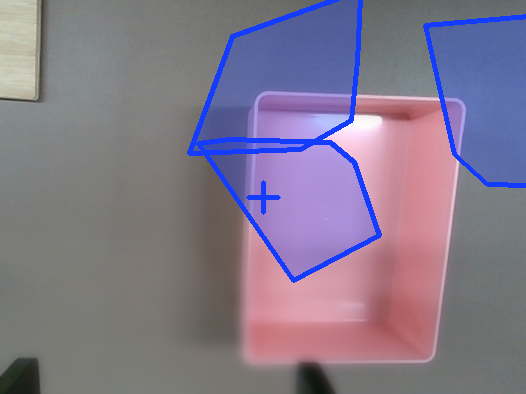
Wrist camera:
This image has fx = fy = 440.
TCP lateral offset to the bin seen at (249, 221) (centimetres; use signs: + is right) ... +7.1
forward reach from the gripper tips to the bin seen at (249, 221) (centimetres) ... 35.1
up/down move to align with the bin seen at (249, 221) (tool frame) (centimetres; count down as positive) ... -0.6
